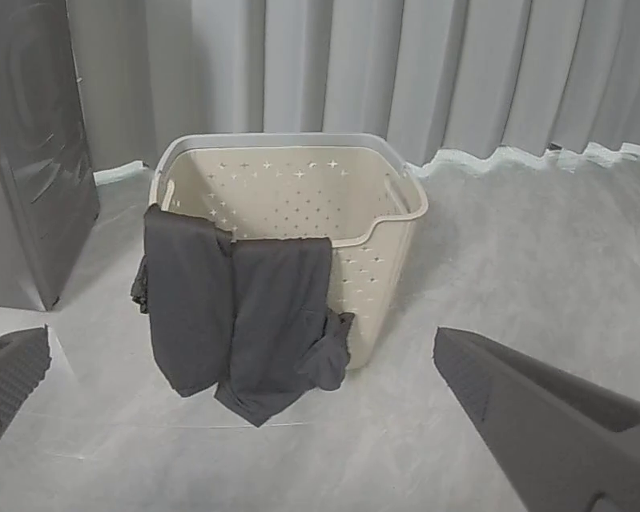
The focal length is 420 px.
| more distant of the black garment at (x=241, y=309) / pixel (x=259, y=67) | pixel (x=259, y=67) |
| depth at pixel (x=392, y=181) | 27.2 inches |
| pixel of the basket | (x=298, y=201) |
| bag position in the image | not found |
